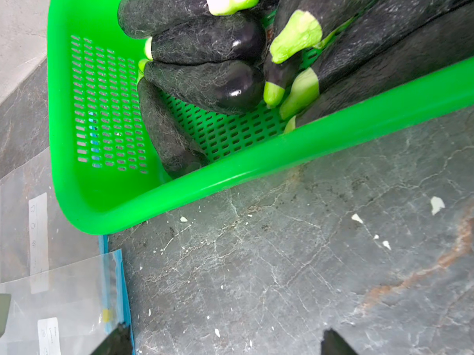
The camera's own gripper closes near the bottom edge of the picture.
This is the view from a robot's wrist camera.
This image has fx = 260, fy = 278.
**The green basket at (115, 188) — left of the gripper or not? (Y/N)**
Y

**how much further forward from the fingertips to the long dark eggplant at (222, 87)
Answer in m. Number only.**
0.158

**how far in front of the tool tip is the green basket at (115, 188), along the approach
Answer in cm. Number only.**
15.7

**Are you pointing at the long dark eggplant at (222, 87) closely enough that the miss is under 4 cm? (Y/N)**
N

